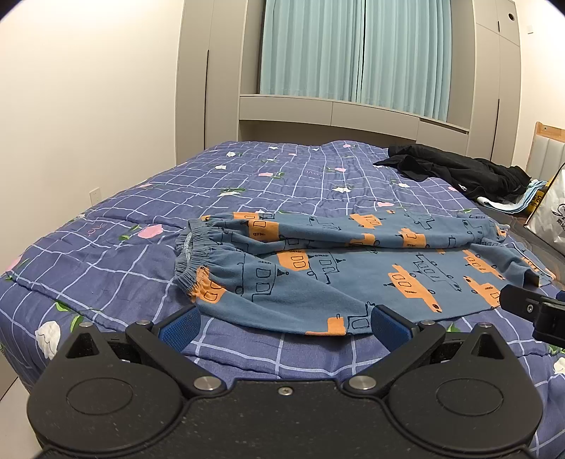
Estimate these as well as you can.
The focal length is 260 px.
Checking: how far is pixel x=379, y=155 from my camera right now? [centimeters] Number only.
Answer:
119.4
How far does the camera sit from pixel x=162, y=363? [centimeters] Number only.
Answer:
6.7
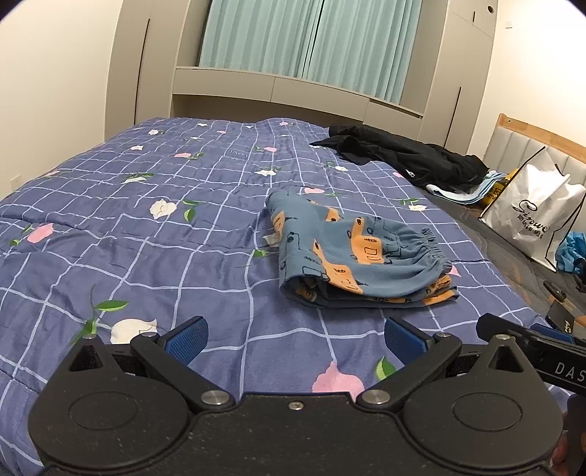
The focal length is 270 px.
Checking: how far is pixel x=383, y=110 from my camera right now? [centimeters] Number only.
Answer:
175.1
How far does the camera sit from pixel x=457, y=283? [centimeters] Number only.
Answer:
33.4
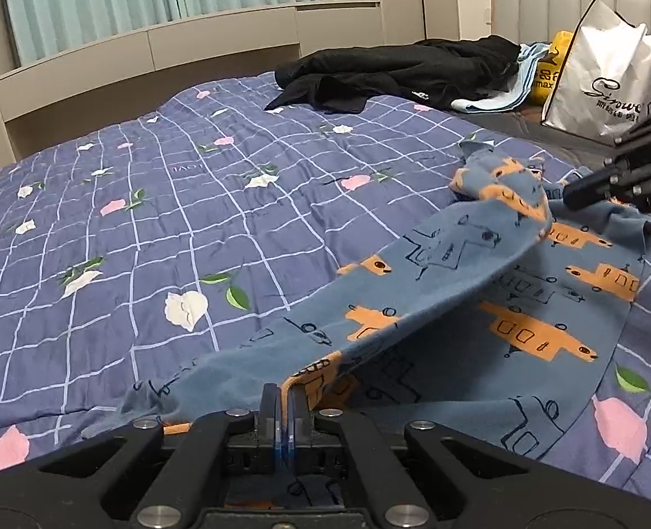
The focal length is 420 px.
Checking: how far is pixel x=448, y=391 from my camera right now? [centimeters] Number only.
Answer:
24.8
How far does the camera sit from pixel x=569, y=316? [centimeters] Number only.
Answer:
28.7
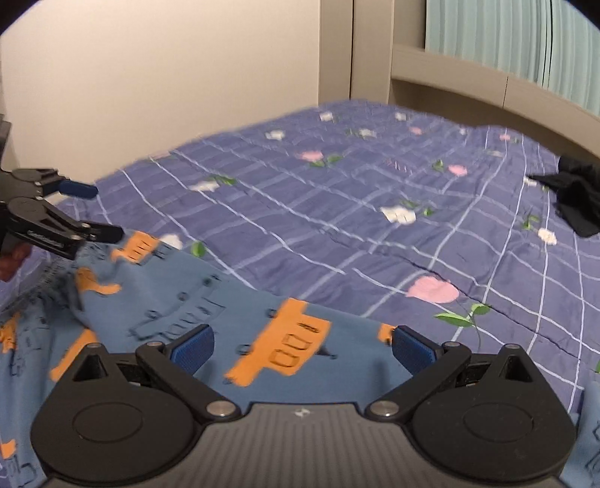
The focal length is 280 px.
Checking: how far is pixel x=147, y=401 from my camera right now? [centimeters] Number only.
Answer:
5.3
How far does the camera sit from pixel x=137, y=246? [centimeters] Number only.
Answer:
28.3
